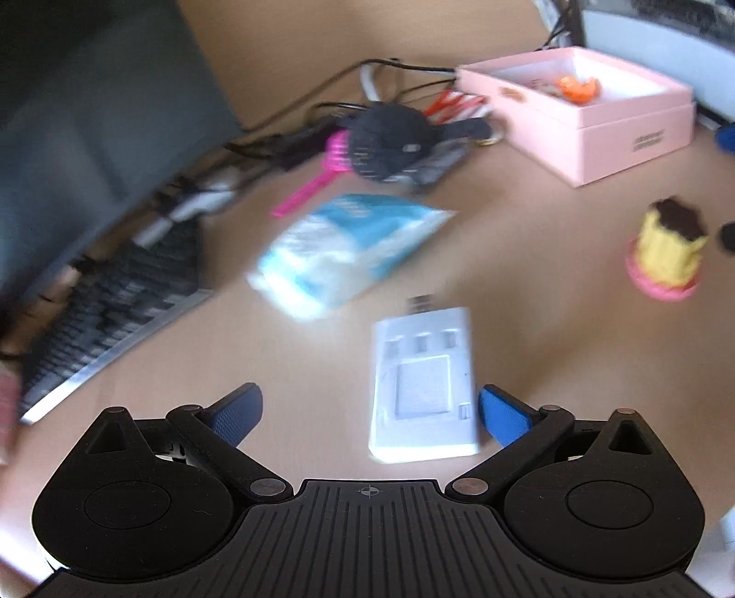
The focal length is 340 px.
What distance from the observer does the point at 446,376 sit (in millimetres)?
156

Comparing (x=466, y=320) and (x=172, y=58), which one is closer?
(x=466, y=320)

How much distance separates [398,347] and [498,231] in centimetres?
12.0

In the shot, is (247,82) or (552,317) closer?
(552,317)

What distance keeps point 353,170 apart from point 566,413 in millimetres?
273

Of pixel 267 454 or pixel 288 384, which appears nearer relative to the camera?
pixel 267 454

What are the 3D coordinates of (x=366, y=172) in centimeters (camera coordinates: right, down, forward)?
(-0.2, -11.8, 29.2)

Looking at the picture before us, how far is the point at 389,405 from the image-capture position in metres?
0.16

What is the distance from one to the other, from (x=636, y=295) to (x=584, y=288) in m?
0.04

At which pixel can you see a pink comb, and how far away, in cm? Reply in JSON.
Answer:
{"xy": [317, 180], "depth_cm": 35.9}

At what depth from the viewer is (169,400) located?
0.23 metres

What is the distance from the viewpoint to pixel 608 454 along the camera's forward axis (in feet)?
0.20

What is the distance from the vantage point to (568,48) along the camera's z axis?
0.988ft

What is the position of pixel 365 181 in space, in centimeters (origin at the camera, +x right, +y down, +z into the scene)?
(-0.3, -12.4, 33.2)

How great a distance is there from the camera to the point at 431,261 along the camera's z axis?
0.23 m

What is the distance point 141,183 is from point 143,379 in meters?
0.23

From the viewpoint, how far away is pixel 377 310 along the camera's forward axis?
0.22 meters

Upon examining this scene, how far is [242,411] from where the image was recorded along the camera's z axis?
112 millimetres

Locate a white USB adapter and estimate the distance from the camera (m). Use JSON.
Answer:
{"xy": [424, 390], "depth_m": 0.155}
